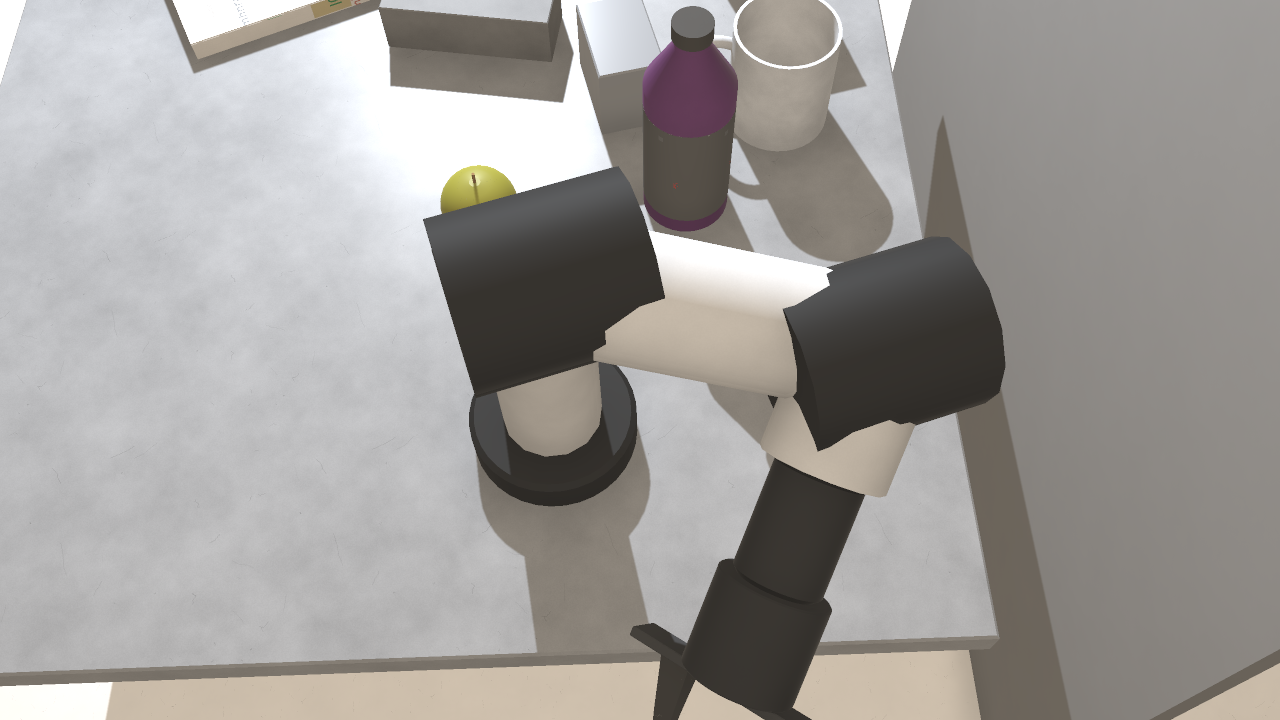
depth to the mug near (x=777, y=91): 911 mm
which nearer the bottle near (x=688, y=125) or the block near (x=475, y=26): the bottle
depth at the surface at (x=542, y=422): 754 mm
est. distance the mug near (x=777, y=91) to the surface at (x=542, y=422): 347 mm
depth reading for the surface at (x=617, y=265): 538 mm
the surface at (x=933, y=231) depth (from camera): 1626 mm
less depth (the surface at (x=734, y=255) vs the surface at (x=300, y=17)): the surface at (x=734, y=255)
